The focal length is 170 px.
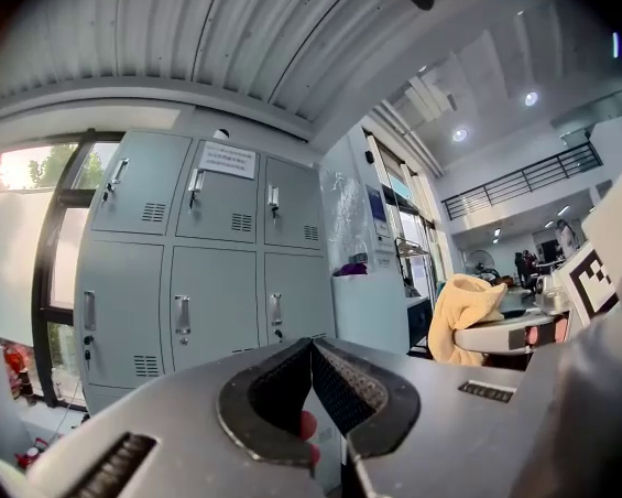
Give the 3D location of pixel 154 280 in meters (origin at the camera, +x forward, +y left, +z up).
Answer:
(0.342, 0.421, -0.079)

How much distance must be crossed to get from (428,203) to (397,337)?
6581 mm

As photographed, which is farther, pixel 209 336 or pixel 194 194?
pixel 194 194

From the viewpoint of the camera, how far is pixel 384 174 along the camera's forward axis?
3392mm

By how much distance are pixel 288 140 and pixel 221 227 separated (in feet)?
4.489

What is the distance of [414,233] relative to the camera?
3520 millimetres

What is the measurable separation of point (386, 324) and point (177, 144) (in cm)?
117.5

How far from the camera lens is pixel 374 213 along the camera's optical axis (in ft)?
6.447

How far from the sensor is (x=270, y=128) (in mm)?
1360

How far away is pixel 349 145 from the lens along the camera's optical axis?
2138mm

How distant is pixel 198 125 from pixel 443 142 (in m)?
7.121

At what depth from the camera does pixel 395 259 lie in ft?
6.537

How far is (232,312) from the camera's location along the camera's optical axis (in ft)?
1.454

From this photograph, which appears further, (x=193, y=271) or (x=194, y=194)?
(x=194, y=194)

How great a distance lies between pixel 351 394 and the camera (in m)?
0.063

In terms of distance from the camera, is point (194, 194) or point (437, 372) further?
point (194, 194)

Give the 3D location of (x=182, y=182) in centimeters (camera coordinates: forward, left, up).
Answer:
(45.0, 42.4, 22.7)
